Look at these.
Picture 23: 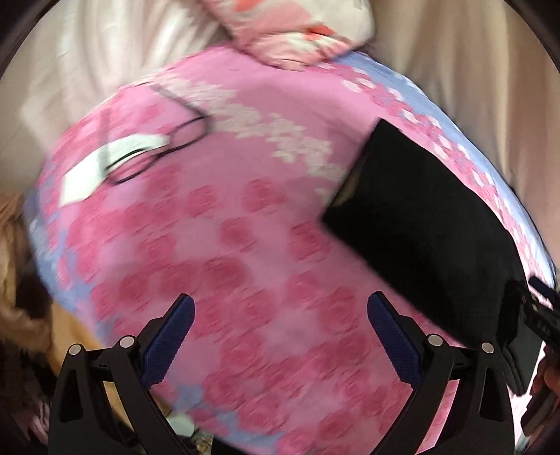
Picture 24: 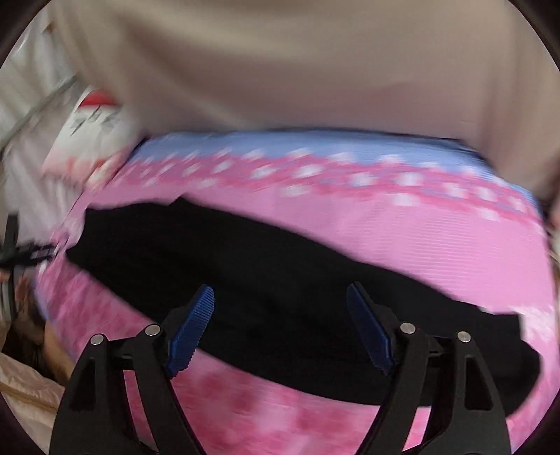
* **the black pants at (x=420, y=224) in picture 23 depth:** 183 millimetres
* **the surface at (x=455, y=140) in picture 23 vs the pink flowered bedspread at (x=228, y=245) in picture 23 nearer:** the pink flowered bedspread at (x=228, y=245) in picture 23
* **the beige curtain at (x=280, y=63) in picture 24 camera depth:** 300 millimetres
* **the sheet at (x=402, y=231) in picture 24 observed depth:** 294 millimetres
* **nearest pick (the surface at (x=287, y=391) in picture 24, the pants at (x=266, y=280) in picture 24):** the surface at (x=287, y=391) in picture 24
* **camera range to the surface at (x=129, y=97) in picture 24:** 482 millimetres
